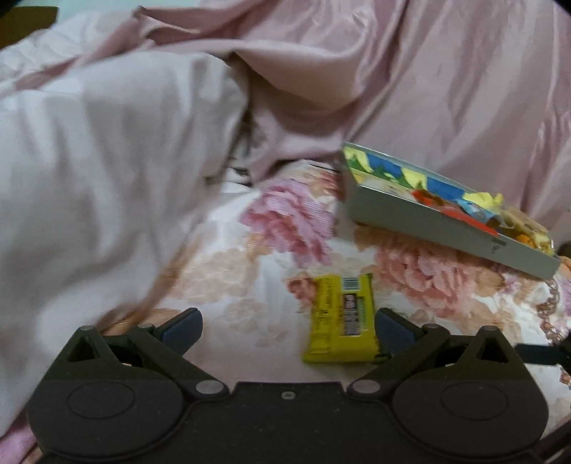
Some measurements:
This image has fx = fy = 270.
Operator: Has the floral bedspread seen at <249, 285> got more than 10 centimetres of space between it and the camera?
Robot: yes
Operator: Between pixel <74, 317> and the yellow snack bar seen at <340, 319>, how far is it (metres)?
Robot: 0.185 metres
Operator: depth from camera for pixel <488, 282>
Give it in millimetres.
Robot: 276 millimetres
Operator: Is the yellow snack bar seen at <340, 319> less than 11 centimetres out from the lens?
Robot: no
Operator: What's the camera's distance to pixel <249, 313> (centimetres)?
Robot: 21.6 centimetres
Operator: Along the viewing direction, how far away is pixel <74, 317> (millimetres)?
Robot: 106 millimetres
